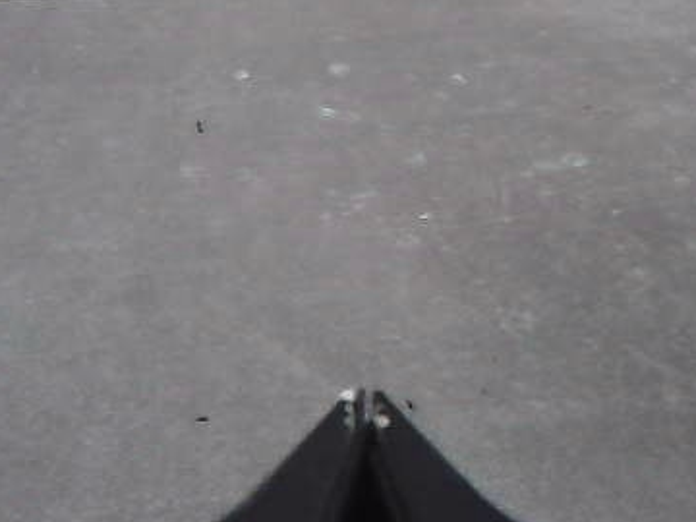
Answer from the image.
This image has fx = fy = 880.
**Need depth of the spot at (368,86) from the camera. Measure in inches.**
~22 inches

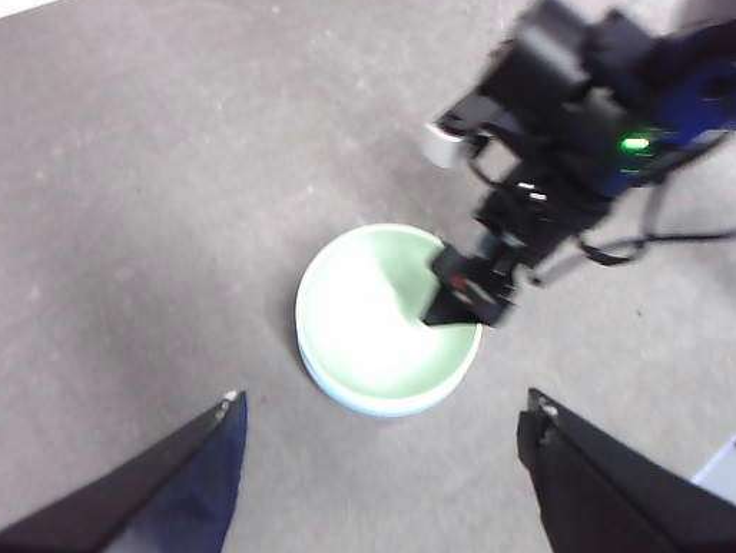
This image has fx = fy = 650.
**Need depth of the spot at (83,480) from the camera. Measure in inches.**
~19 inches

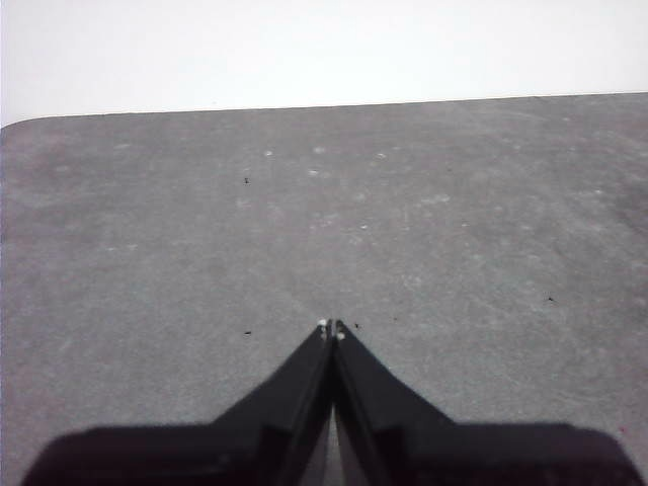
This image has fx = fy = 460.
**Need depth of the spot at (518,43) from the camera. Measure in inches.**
~30 inches

